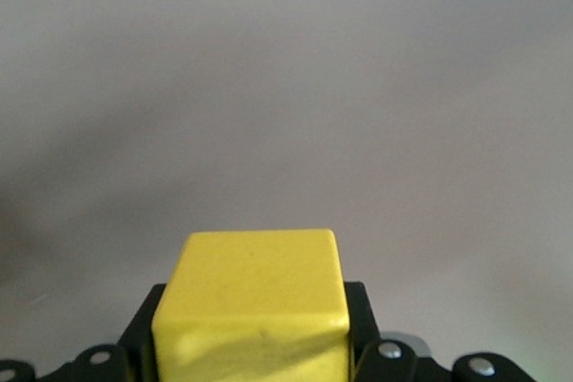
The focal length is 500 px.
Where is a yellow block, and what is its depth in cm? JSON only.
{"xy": [252, 323], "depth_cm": 11.8}
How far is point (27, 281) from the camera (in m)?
0.372
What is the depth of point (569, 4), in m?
0.362
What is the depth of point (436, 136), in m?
0.382
